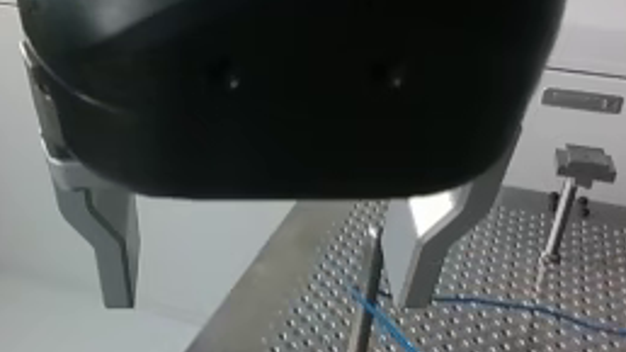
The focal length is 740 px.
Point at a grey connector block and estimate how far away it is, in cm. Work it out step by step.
Location: (585, 163)
Edges: (585, 146), (585, 188)
Apparent size = 188 - 146 = 42 px
Real size ≈ 3.7 cm
Distance = focal length × real size / apparent size = 740 × 3.7 / 42 = 65.2 cm
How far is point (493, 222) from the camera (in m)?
0.761
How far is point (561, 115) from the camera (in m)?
1.205
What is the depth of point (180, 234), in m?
1.623
